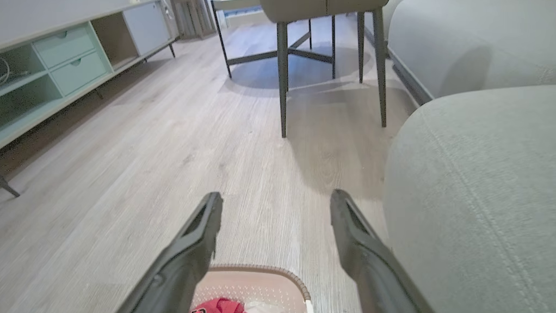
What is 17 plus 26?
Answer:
It's 43.
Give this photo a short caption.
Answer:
A gripper hovers over a basket on a pale wooden floor in a living space.
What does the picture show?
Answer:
It shows a room with a light wood floor, a low cabinet on the left, a chair in the middle, light grey upholstered furniture on the right, and a pink basket holding something red at the bottom between two gripper fingers.
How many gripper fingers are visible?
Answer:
Two gripper fingers are visible.
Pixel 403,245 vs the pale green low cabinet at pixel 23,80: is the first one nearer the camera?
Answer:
yes
